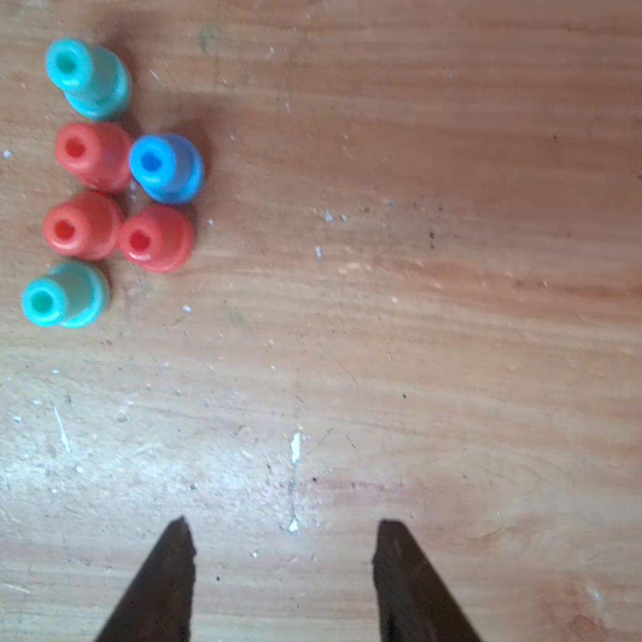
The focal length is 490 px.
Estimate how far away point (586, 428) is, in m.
0.21
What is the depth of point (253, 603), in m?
0.22
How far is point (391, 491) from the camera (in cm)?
21.7
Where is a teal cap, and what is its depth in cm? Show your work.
Pixel: (65, 298)
Edges: (24, 294), (109, 294)
Size in the image = 109 - 24 = 85 px
Physical size ~ 3.2 cm
Distance from the camera = focal length * physical size / size in the image = 490 * 3.2 / 85 = 18.4 cm
